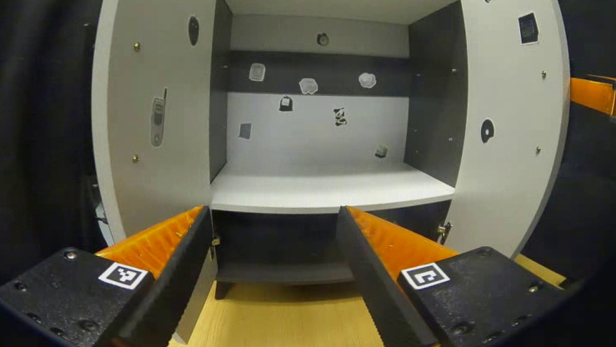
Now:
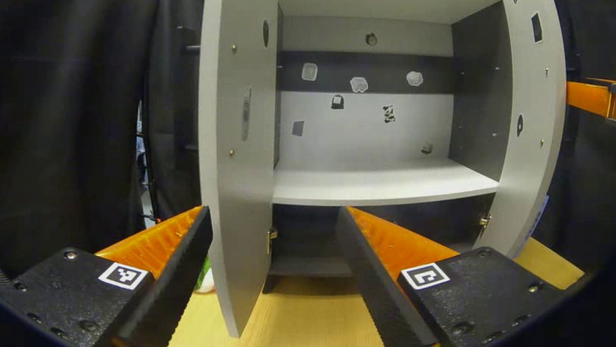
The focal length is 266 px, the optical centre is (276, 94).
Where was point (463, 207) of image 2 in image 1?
[419, 214]
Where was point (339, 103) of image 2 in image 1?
[288, 105]
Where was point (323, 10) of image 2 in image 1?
[272, 8]
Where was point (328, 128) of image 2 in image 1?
[275, 131]
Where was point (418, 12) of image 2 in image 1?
[372, 12]
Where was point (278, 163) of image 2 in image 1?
[223, 168]
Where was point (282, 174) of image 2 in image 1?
[224, 179]
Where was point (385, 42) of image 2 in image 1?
[337, 42]
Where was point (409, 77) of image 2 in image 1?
[362, 78]
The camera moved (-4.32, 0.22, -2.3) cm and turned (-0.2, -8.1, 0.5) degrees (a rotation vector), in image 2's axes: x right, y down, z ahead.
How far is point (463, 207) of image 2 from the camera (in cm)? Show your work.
Same point in image 1: (419, 214)
Lens distortion: too large to triangulate
Depth by eye ≈ 46.3 cm
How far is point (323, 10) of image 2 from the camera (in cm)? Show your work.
Same point in image 1: (272, 8)
Lens distortion: too large to triangulate
Depth by eye ≈ 62.2 cm
